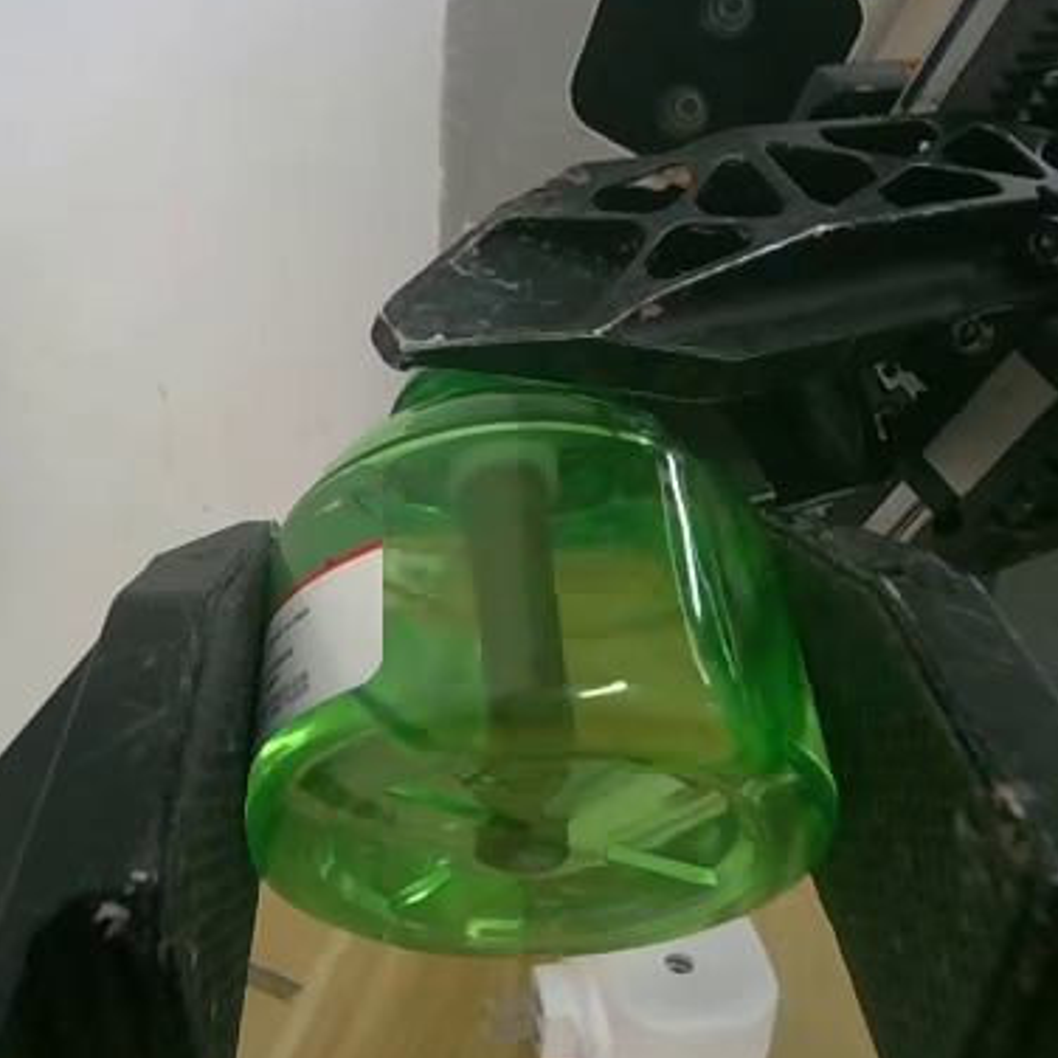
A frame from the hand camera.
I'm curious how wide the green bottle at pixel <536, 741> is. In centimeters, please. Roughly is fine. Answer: 4 centimeters
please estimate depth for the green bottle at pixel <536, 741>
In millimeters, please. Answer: 70 millimeters
